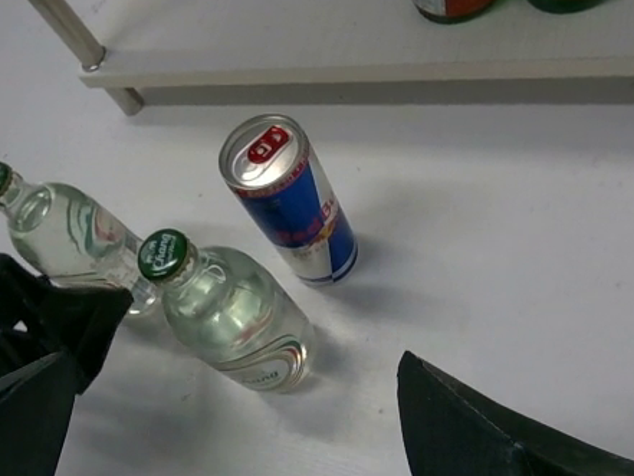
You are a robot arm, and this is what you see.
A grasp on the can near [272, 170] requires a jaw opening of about 5 cm.
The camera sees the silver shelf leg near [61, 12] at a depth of 47 cm.
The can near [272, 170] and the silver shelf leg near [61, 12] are 29 cm apart.
